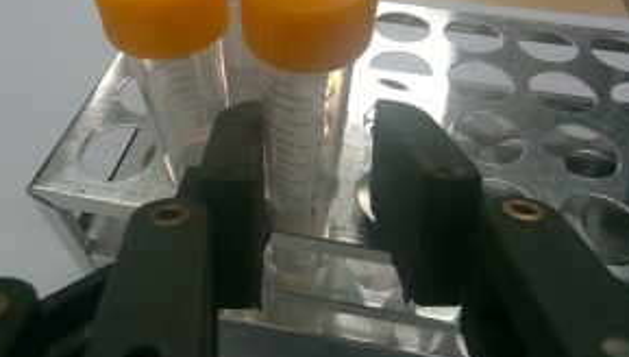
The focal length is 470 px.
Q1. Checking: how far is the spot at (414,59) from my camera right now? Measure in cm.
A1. Approximately 14.4 centimeters.

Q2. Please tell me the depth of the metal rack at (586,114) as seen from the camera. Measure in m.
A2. Close to 0.135 meters.

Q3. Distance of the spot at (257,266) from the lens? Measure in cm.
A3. Estimated at 7.7 centimeters.

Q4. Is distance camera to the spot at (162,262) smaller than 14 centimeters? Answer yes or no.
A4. yes

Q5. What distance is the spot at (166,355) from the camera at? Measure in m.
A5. I'd estimate 0.048 meters.

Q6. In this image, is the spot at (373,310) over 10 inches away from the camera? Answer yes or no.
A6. no

